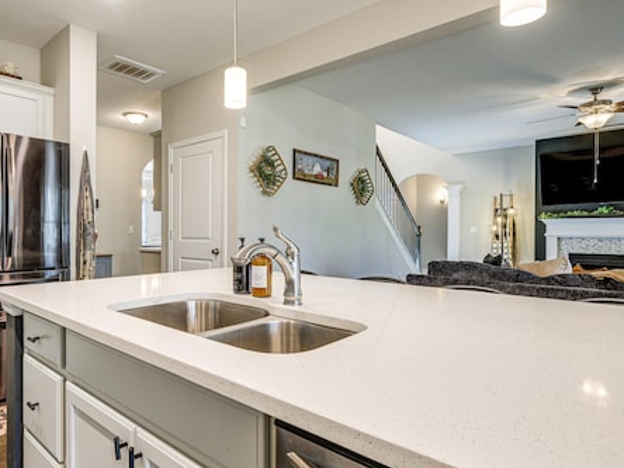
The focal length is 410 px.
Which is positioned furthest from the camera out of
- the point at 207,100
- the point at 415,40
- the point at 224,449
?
the point at 207,100

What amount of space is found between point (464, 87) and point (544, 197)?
3.76 meters

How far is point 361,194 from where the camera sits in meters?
5.74

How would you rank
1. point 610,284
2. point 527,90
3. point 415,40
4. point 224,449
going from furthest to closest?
point 527,90 → point 415,40 → point 610,284 → point 224,449

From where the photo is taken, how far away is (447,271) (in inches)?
105

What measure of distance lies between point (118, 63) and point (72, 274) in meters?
2.14

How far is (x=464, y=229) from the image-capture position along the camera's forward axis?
849cm

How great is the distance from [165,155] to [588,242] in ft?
22.1

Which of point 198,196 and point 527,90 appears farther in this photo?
point 527,90

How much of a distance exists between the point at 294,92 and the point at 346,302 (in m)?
3.60

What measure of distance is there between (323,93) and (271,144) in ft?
3.75

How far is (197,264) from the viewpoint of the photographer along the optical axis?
163 inches

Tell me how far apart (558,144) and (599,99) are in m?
2.31

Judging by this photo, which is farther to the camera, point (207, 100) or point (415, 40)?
point (207, 100)

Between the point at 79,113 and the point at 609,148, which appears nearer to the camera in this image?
the point at 79,113

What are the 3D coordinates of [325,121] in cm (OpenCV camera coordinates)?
(13, -136, 507)

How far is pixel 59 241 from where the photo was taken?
9.05ft

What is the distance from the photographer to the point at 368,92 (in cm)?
492

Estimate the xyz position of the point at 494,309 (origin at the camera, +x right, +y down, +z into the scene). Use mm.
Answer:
(569, 243, 1402)

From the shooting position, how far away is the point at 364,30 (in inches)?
120

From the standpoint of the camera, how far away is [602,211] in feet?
23.3

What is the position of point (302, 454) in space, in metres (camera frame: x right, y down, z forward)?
(-0.02, 0.34, 0.64)

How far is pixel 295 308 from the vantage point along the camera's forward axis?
1344 mm
